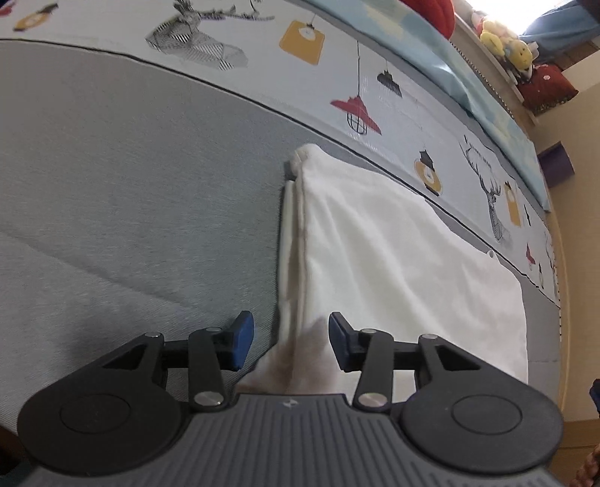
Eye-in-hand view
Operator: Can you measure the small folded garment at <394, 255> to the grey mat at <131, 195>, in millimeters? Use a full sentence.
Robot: As the crow flies, the small folded garment at <394, 255> to the grey mat at <131, 195> is 219 millimeters.
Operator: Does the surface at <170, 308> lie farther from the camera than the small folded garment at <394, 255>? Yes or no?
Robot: no
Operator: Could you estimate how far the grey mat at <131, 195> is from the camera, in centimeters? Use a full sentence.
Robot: The grey mat at <131, 195> is at a depth of 17.9 centimeters.
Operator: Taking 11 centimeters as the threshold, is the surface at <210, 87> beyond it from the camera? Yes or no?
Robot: yes
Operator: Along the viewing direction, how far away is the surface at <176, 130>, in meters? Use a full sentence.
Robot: The range from the camera to the surface at <176, 130> is 0.208 meters.
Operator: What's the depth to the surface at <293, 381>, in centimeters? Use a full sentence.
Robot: The surface at <293, 381> lies at roughly 17.3 centimeters from the camera.
